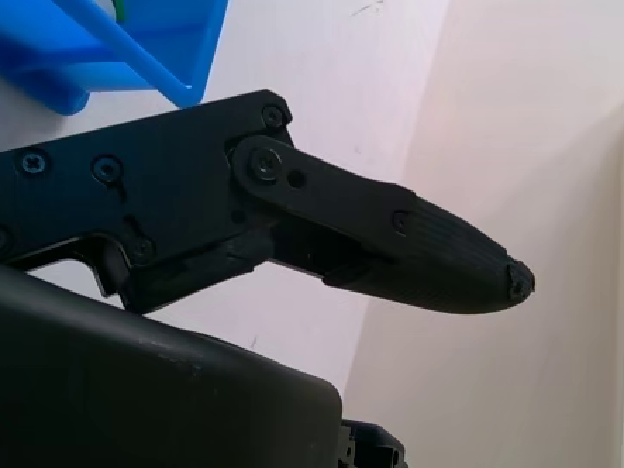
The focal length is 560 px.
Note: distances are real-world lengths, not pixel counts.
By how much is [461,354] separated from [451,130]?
0.320m

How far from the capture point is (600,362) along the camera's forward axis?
59.9cm

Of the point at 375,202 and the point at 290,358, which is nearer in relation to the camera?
the point at 375,202

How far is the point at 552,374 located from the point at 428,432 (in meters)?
0.150

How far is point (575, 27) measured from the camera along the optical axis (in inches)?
31.76

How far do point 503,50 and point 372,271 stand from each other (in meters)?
0.822

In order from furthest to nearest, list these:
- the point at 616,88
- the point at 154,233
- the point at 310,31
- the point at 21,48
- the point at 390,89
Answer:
the point at 616,88, the point at 390,89, the point at 310,31, the point at 21,48, the point at 154,233

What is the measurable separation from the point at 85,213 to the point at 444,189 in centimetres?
70.3

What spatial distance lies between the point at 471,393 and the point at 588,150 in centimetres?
35.0

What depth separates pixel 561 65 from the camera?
0.783m

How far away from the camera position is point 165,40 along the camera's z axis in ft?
0.724

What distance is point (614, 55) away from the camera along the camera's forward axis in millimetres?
767

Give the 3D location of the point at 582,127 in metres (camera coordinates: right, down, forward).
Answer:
(0.356, -0.140, 0.732)

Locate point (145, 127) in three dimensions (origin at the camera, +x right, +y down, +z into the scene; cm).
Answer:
(-2.6, -1.6, 8.5)

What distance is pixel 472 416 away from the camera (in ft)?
2.002

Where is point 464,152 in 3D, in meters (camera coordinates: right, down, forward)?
(0.208, -0.111, 0.764)

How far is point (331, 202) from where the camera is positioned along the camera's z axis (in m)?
0.094

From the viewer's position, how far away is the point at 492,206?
2.351 ft

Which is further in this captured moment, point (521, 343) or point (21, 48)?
point (521, 343)

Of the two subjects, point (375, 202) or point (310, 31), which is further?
point (310, 31)

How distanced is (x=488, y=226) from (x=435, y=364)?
0.622 feet

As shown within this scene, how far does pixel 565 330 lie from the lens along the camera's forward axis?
623 millimetres

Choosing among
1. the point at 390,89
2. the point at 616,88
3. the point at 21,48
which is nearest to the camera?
the point at 21,48
